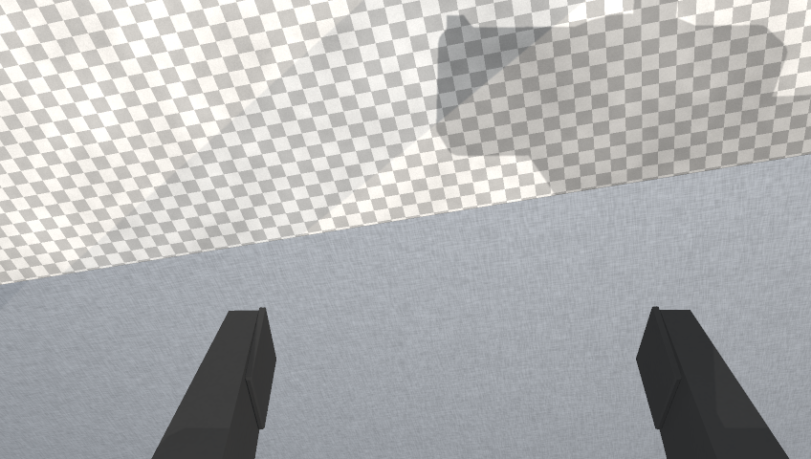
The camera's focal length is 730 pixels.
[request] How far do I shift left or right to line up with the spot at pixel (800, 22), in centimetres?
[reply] 21.1cm to the right.
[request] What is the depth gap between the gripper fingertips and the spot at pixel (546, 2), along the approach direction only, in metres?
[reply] 0.293m.
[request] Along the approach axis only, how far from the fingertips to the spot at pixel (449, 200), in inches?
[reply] 11.3in.
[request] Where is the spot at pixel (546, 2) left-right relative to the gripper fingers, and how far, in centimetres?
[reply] 6.6cm to the right.
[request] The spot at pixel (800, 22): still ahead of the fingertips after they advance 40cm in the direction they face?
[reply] No.
